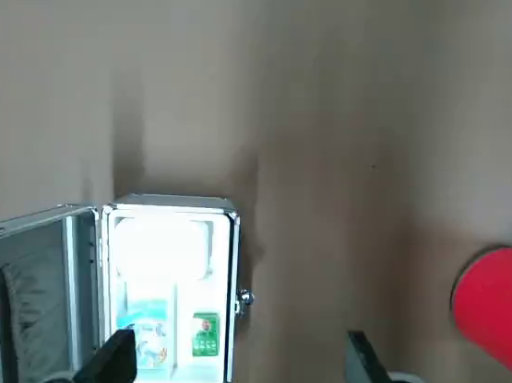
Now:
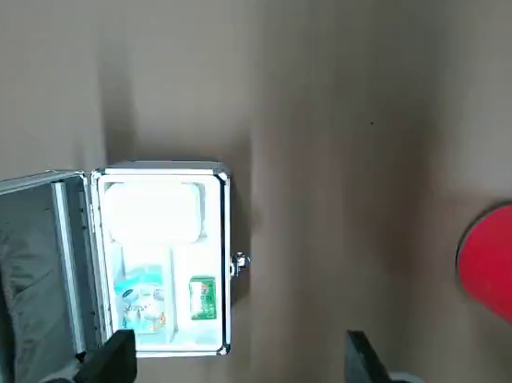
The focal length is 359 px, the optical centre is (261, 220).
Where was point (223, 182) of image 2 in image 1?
[233, 221]
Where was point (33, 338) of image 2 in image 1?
[36, 376]
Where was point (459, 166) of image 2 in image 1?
[455, 209]
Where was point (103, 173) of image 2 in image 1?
[115, 208]
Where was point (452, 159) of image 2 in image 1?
[448, 203]
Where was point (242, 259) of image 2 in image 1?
[246, 296]
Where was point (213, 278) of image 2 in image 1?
[216, 314]
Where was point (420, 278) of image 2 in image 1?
[416, 317]
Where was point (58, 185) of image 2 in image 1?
[69, 219]
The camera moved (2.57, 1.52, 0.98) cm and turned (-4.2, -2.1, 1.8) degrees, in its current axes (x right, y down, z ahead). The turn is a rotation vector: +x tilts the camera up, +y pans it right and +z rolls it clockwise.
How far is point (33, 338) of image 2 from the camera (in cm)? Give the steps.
Same point in image 1: (36, 376)
Lens distortion: small
Without the rotation = (36, 376) rotated by (4.2, 2.1, -1.8) degrees = (64, 349)
Parallax in x = 64 - 33 = 31 px
Pixels from centre = 64 - 261 = -197 px
Depth = (focal length · move right - pixels from centre · move ahead) / parallax = (359 · 2.57 - (-197) · 0.98) / 31 = (922.63 - (-193.06)) / 31 = 1115.69 / 31 = 36.0 cm
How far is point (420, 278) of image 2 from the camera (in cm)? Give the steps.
Same point in image 1: (416, 317)
Lens distortion: small
Without the rotation = (416, 317) rotated by (4.2, 2.1, -1.8) degrees = (432, 286)
Parallax in x = 432 - 420 = 12 px
Pixels from centre = 432 - 261 = 171 px
Depth = (focal length · move right - pixels from centre · move ahead) / parallax = (359 · 2.57 - 171 · 0.98) / 12 = (922.63 - 167.58) / 12 = 755.05 / 12 = 62.9 cm
